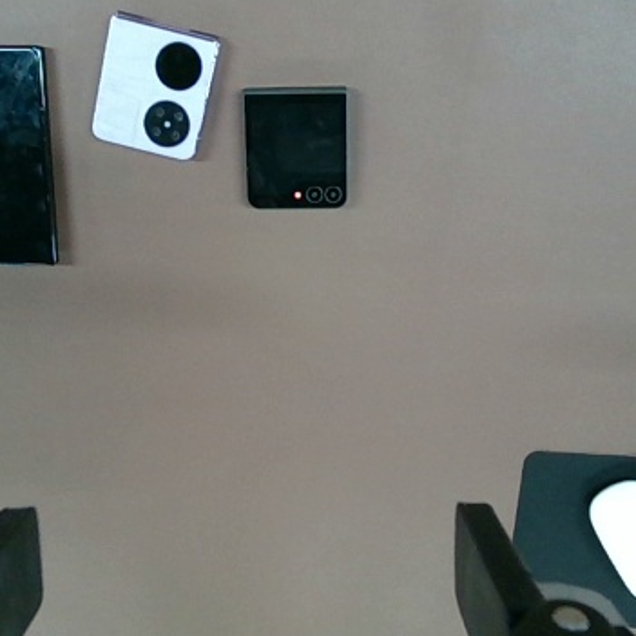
Would a small pan to the right move the white phone at [154, 86] closer to the edge of the picture?

yes

If the flip phone at [296, 149] and the white phone at [154, 86] swapped places, on which side of the flip phone at [296, 149] would the white phone at [154, 86] then be in the image, right or left?

right

